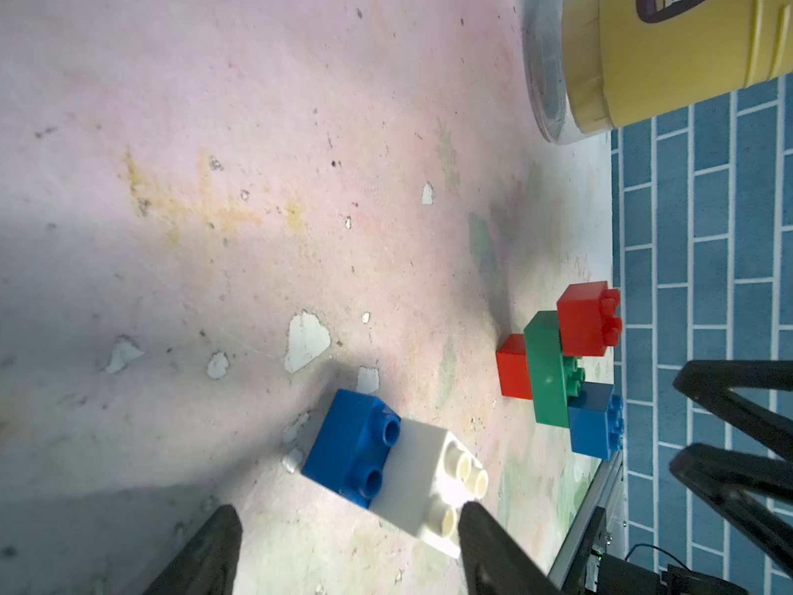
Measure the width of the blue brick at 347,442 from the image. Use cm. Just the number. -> 2.4
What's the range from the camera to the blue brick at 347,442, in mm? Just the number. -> 110
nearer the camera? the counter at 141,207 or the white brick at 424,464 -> counter
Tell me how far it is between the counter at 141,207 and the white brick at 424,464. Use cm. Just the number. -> 10.4
